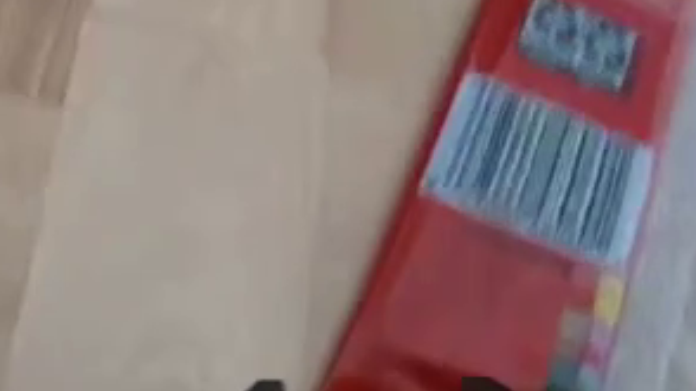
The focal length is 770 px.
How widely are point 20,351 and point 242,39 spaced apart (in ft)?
0.228

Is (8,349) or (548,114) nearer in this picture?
(8,349)

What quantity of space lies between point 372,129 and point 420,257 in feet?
0.094

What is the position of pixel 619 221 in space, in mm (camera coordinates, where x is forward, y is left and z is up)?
(151, -52, -5)

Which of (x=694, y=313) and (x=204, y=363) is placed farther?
(x=694, y=313)

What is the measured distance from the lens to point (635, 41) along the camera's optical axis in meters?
0.173

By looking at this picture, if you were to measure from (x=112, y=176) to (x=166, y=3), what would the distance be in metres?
0.037

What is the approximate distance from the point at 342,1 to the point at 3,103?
0.222 feet

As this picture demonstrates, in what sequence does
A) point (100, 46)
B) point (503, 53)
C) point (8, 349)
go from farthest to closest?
point (503, 53) > point (100, 46) > point (8, 349)

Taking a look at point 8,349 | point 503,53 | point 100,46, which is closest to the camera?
point 8,349

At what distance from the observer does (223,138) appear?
0.136 m

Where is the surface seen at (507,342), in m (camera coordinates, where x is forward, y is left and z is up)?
(0.132, -0.027, -0.025)

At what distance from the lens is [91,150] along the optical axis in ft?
0.418

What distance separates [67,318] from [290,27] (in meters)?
0.070

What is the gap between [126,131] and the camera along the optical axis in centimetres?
13.1

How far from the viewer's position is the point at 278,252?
13.1 centimetres

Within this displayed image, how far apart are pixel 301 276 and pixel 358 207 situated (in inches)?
0.69

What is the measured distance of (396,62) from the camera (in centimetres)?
15.5

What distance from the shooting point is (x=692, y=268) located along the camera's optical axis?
0.155m

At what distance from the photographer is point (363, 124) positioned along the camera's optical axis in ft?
0.482

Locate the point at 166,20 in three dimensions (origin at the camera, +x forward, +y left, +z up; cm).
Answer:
(14.2, 3.3, 3.2)

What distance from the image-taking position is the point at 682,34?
0.181 m
